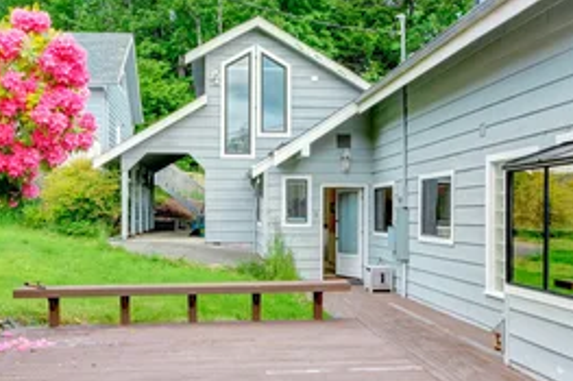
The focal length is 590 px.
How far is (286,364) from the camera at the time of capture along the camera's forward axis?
471 cm

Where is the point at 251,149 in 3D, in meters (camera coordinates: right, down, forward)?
(-0.84, -0.96, 13.81)

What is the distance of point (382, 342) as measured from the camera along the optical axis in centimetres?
555

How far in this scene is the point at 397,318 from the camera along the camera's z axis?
696 cm

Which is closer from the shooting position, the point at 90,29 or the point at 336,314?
the point at 336,314

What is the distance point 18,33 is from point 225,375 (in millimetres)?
3266

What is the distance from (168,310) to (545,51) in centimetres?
484

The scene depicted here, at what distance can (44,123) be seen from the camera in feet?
16.1

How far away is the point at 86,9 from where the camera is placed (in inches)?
1018

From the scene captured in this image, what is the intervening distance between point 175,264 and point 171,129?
4619 mm

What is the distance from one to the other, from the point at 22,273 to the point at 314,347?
16.7 feet

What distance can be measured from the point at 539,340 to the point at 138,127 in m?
21.2

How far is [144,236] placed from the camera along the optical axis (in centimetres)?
1539

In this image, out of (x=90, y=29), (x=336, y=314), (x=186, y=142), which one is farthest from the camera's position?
(x=90, y=29)

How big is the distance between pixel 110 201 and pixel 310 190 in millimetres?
6403

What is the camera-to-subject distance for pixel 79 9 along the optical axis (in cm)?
2617

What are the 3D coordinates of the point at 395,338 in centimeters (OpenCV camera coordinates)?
(107, 147, 579)

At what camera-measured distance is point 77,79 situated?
505 centimetres

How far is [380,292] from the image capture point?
936 centimetres

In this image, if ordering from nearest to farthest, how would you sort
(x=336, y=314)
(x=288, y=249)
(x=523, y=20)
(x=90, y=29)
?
1. (x=523, y=20)
2. (x=336, y=314)
3. (x=288, y=249)
4. (x=90, y=29)

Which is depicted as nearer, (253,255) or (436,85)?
(436,85)

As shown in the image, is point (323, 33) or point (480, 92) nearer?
point (480, 92)

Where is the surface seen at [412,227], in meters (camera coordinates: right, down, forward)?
(1.84, 0.55, 8.66)
